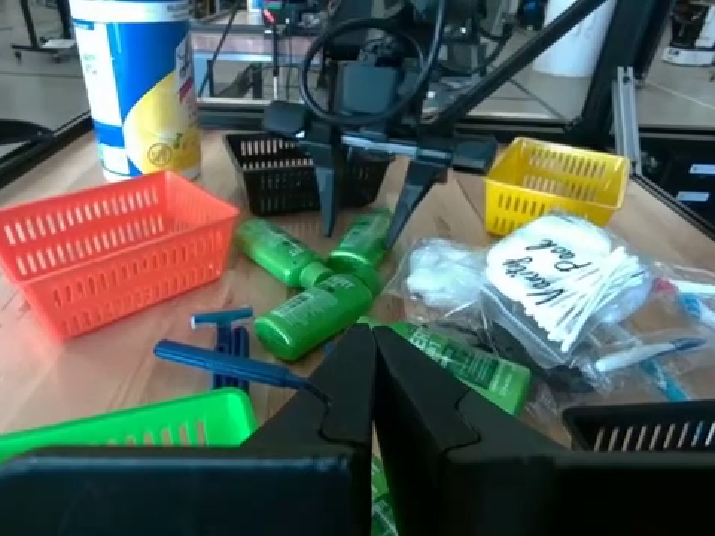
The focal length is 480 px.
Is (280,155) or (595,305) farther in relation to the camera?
(280,155)

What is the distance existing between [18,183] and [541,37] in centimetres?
67.2

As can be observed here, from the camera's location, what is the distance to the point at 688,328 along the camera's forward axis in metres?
0.344

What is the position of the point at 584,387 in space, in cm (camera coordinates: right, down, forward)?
(13.4, 7.1, 29.3)

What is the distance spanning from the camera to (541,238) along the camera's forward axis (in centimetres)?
33.7

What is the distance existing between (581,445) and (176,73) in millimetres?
465

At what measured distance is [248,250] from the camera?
395 mm

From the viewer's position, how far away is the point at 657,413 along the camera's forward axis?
0.727ft

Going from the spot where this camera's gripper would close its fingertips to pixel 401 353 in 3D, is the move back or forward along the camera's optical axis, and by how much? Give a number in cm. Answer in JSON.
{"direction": "back", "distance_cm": 1.9}

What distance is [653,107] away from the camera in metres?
3.690

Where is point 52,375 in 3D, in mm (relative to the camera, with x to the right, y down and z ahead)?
(-184, 65, 277)

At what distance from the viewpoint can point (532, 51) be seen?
2.200 ft

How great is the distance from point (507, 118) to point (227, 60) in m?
1.403

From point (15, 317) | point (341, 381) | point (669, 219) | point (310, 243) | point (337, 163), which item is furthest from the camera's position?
point (669, 219)

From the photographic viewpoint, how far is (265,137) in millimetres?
522

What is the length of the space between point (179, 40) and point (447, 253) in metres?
0.331

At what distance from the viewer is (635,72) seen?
0.708 m

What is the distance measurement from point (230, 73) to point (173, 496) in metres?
2.472

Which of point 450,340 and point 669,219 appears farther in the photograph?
point 669,219

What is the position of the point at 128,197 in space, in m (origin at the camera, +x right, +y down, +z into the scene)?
(-0.192, -0.059, 0.392)

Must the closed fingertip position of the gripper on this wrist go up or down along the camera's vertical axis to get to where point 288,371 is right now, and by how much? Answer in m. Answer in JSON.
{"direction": "down", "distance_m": 0.039}

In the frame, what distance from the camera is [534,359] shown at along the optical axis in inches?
11.62

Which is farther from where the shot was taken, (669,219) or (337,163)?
(669,219)

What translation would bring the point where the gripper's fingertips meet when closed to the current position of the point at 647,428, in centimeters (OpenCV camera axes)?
(12.6, 5.2, 11.3)

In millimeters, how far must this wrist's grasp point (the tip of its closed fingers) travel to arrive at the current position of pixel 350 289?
227

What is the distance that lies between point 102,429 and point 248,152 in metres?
0.386

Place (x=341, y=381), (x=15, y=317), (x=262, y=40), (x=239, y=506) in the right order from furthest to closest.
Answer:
(x=262, y=40), (x=15, y=317), (x=341, y=381), (x=239, y=506)
